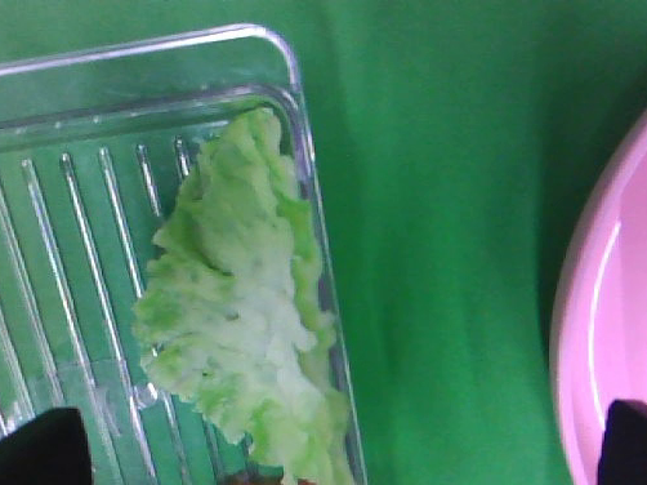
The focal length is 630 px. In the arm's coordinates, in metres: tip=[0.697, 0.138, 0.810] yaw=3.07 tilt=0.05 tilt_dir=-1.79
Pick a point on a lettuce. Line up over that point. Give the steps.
Lettuce: pixel (236, 328)
Where the gripper would land: (338, 308)
Offset right in the picture ≈ -0.031 m
Offset up in the picture ≈ -0.007 m
Picture right, in the arm's axes = (cos(yaw), sin(yaw)) = (cos(3.07), sin(3.07)) = (-0.997, 0.072)
Picture up, in the arm's axes = (-sin(yaw), cos(yaw)) = (-0.072, -0.997)
Move = offset right * picture right + offset up * picture up = -0.031 * (-0.997, 0.072) + (-0.007) * (-0.072, -0.997) = (0.031, 0.005) m
New position = tip + move = (0.697, 0.138) + (0.031, 0.005) = (0.728, 0.143) m
Distance to move = sqrt(0.031^2 + 0.005^2) = 0.031 m
Already lined up (within 0.02 m)? 0.031 >= 0.02, so no
